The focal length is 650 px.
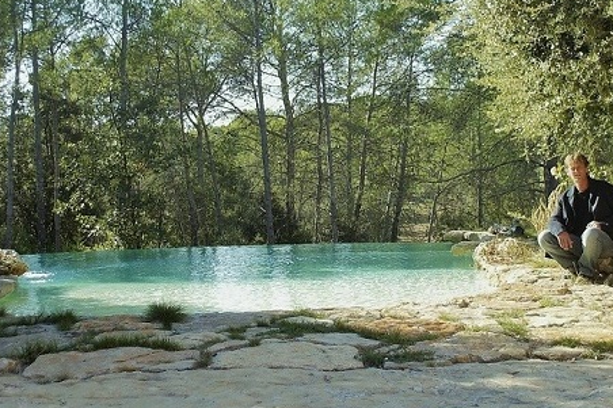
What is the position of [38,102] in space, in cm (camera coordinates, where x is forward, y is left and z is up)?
(1767, 732, 278)

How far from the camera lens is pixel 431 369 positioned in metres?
2.56

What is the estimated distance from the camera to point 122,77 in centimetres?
1856

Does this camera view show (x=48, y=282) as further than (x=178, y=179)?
No

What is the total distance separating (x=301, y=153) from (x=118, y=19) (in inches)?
356

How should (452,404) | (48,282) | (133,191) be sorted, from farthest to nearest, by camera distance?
(133,191) > (48,282) > (452,404)

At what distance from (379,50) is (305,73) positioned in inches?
95.2

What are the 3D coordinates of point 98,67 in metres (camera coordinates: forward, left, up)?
(19.09, 6.16, 4.06)

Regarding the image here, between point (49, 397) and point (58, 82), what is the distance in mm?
17857

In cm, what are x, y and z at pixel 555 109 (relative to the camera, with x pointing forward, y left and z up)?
(625, -242, 92)

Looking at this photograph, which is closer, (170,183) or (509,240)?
(509,240)

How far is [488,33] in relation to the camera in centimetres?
602

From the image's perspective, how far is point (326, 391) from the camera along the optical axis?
2234 millimetres

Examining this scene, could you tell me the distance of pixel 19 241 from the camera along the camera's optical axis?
18186 millimetres

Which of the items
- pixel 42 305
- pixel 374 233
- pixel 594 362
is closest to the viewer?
pixel 594 362

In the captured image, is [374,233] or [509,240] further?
[374,233]

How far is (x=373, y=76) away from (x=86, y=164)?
922cm

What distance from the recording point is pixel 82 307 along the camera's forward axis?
6.12 metres

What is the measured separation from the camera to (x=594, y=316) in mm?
3882

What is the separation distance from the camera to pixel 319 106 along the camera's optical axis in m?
21.0

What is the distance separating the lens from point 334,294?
6.72m

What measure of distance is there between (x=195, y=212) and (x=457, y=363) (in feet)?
57.1

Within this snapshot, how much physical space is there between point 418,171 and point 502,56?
58.2 ft
